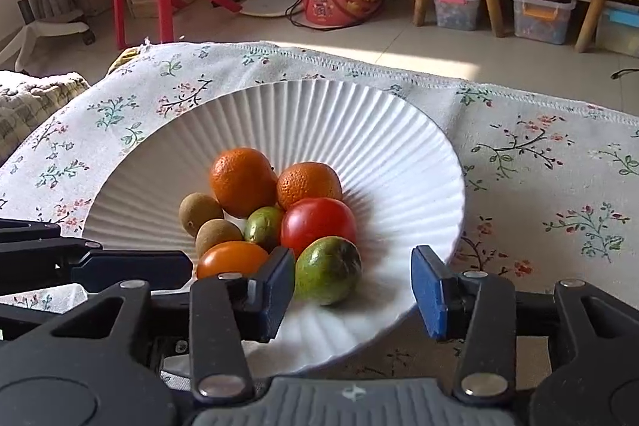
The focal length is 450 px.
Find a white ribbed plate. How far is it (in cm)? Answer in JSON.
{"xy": [397, 165], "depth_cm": 24.6}
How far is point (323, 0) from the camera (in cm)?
119.5
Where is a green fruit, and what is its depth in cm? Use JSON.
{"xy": [327, 267], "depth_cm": 17.0}
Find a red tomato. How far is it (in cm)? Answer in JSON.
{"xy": [307, 221], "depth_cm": 20.0}
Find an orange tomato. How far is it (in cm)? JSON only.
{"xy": [228, 257], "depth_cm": 19.1}
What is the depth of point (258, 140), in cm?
28.7
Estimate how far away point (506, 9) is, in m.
1.069
